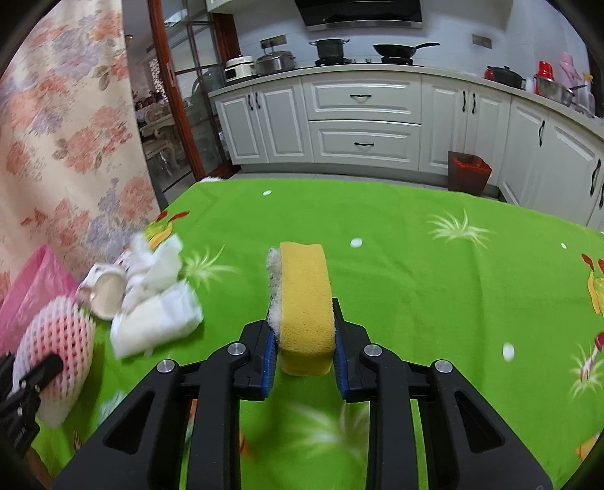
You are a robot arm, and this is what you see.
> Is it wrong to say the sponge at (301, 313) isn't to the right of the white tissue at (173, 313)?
yes
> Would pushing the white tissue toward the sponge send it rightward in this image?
yes
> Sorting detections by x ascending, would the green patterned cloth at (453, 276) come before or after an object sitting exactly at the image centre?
after
